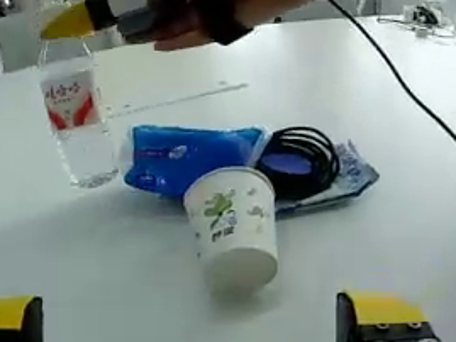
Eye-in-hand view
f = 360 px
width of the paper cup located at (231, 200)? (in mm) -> ~57 millimetres
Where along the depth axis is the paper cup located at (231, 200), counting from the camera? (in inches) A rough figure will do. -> ~10 inches
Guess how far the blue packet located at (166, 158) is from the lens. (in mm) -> ~351 millimetres
